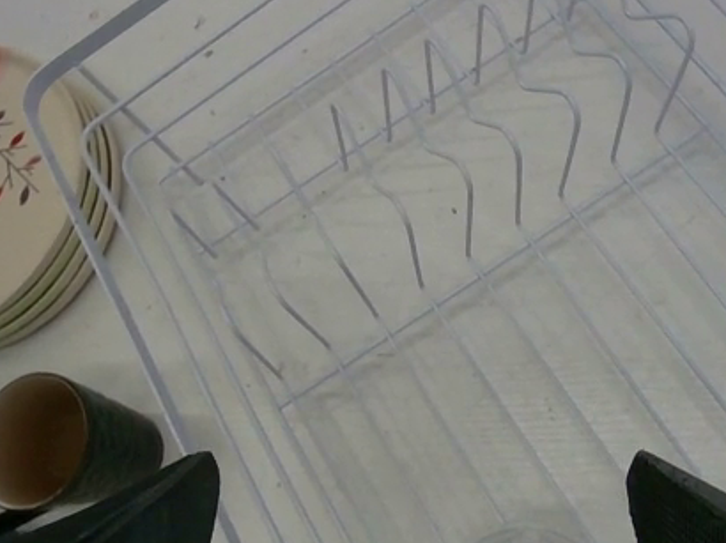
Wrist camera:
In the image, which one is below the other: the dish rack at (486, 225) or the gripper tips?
The gripper tips
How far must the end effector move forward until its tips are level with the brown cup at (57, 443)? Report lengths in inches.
5.1 inches
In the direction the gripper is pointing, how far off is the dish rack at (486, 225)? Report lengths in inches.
9.1 inches
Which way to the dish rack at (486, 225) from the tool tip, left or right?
Right
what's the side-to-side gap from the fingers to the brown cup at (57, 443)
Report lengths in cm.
20.2 centimeters left
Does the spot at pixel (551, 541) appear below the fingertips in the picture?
Yes
